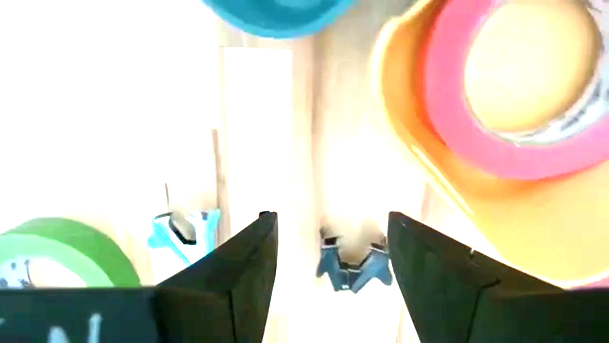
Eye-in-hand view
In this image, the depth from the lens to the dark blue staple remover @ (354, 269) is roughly 0.222 meters.
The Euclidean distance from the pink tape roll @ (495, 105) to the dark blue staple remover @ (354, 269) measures 0.141 meters.
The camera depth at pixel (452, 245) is 0.078 meters.
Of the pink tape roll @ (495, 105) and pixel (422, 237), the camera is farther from the pink tape roll @ (495, 105).
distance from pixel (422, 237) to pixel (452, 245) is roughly 0.008 meters
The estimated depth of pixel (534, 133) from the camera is 0.177 meters.
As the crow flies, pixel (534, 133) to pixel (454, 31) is 0.081 meters.
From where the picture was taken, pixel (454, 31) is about 0.149 meters away.
